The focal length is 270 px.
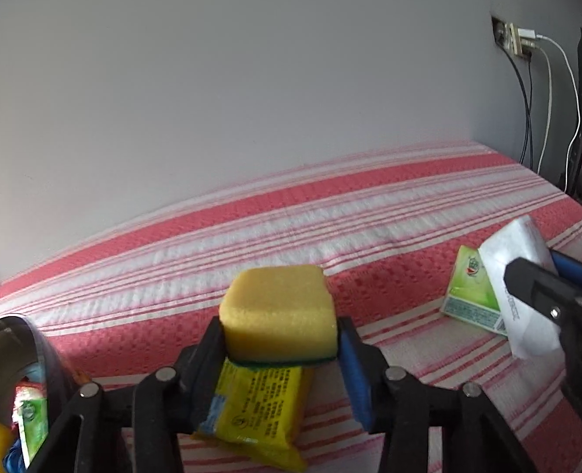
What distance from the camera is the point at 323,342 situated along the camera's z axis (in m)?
0.10

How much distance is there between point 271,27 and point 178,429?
14.44 inches

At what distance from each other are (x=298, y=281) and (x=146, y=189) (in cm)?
29.7

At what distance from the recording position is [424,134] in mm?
390

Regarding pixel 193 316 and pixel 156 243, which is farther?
pixel 156 243

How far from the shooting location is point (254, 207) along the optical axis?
302mm

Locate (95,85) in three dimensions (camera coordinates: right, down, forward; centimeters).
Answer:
(-23.8, -19.4, 22.5)

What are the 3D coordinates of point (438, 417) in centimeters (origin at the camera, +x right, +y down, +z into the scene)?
(4.6, 5.4, 5.8)

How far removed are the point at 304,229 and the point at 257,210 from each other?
0.07 m

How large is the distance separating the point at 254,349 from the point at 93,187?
34.7cm

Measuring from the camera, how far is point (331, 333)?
0.330 feet

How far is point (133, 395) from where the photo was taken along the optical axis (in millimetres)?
63

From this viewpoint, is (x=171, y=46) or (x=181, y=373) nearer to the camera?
(x=181, y=373)

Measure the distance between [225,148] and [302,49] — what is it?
0.17 metres

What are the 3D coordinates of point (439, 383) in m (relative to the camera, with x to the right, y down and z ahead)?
(0.084, 0.079, 0.116)

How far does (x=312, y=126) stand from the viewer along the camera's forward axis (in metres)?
0.34

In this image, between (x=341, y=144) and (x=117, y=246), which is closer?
(x=117, y=246)

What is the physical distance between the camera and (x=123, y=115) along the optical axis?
261 mm

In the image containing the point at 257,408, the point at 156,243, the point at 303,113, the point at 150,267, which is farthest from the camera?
the point at 303,113

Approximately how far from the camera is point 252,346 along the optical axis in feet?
0.33

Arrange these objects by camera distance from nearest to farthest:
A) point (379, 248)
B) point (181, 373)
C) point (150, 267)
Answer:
1. point (181, 373)
2. point (379, 248)
3. point (150, 267)

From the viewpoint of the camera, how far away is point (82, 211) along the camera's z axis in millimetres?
306

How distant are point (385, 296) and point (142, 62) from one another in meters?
0.35
